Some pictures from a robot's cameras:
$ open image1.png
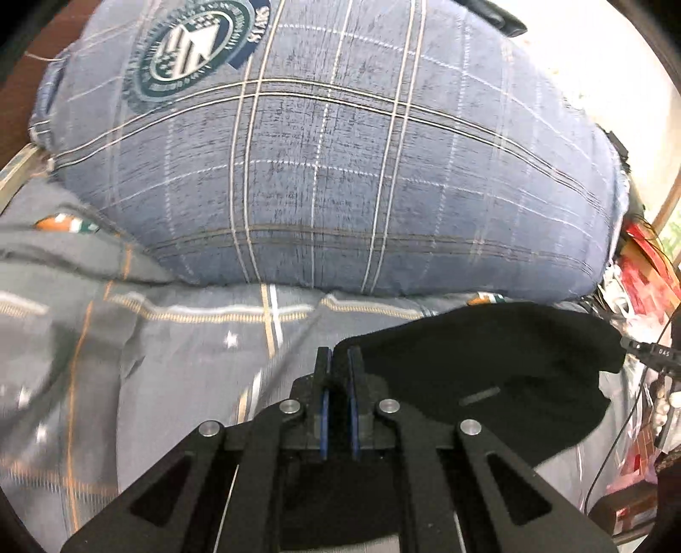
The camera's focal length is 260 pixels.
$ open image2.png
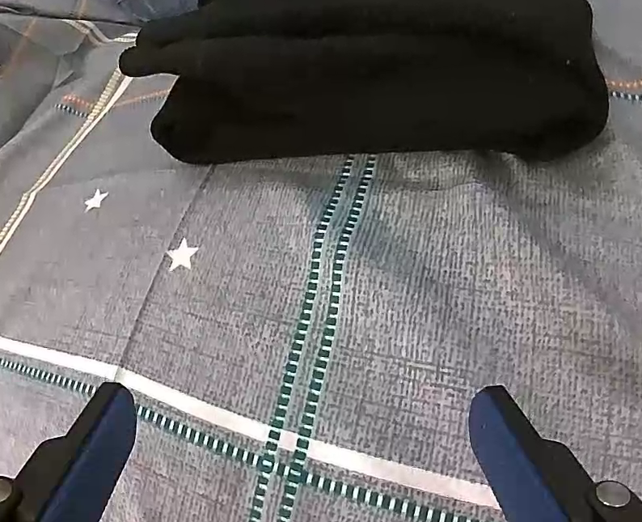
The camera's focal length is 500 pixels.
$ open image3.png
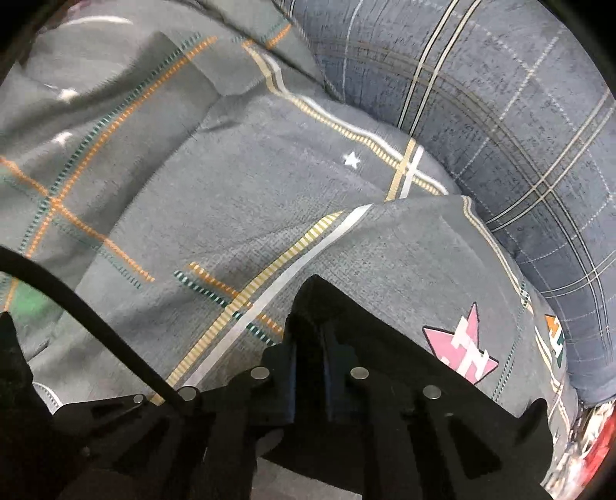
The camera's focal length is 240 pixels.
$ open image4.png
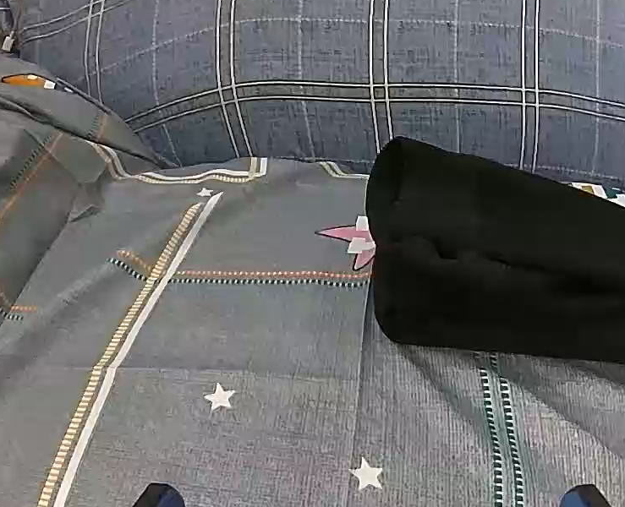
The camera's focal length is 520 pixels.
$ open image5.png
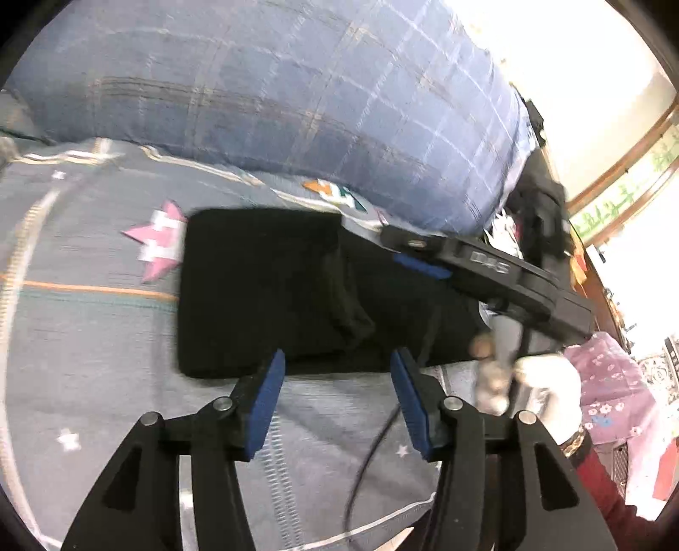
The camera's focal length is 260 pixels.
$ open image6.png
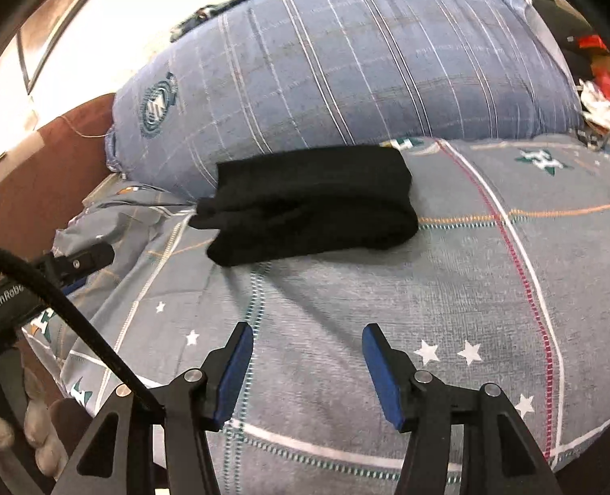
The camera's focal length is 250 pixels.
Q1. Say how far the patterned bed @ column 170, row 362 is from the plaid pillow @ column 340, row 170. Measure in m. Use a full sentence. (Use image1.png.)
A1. The direct distance between the patterned bed @ column 170, row 362 and the plaid pillow @ column 340, row 170 works out to 0.258 m.

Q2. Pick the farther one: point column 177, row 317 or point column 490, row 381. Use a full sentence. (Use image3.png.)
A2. Of point column 177, row 317 and point column 490, row 381, the one farther from the camera is point column 490, row 381.

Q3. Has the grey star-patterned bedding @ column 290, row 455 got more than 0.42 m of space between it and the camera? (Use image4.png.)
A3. no

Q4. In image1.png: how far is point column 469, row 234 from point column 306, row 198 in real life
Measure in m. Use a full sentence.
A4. From point column 306, row 198 to point column 469, row 234 it is 0.230 m.

